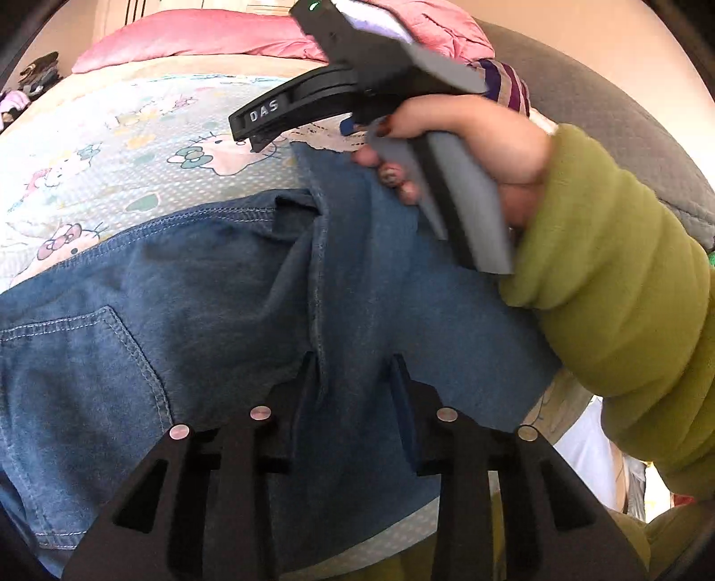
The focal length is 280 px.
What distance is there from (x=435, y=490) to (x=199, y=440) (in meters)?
0.108

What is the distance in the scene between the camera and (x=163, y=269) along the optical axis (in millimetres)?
113

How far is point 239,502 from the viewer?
4.1 cm

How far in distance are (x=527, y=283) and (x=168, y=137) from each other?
0.334m

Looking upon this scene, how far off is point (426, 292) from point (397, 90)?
0.373 feet

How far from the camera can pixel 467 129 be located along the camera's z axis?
10.6cm

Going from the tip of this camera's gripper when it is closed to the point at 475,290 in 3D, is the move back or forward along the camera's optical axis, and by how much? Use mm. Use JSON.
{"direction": "forward", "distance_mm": 47}

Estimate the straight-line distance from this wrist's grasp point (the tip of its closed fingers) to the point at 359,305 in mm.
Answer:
30

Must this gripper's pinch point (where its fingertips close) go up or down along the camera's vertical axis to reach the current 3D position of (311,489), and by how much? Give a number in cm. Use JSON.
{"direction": "down", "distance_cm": 4.3}

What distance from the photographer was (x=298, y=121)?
0.127 meters

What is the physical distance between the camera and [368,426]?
0.111 metres

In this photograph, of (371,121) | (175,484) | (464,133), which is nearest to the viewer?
(175,484)

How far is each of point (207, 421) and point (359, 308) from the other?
8.8 centimetres

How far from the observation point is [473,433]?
0.210ft

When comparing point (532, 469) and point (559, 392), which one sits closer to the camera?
point (532, 469)

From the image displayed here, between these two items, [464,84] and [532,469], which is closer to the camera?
[532,469]

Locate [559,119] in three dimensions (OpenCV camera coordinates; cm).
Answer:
(96.5, -82.2, 82.3)

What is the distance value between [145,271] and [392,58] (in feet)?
0.507

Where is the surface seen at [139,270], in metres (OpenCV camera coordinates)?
(-0.109, -0.012, 0.107)

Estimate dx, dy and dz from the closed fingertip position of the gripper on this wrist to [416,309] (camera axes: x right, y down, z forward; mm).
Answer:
(35, -26, 22)

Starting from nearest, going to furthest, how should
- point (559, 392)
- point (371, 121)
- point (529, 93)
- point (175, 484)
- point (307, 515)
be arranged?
point (175, 484) < point (307, 515) < point (371, 121) < point (559, 392) < point (529, 93)

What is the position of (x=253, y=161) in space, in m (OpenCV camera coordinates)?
(-0.088, -0.115, 0.207)

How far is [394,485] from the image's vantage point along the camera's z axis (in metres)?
0.101

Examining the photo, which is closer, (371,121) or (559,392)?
(371,121)

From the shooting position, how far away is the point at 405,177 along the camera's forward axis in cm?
15.7

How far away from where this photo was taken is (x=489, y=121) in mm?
99

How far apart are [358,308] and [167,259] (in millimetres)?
103
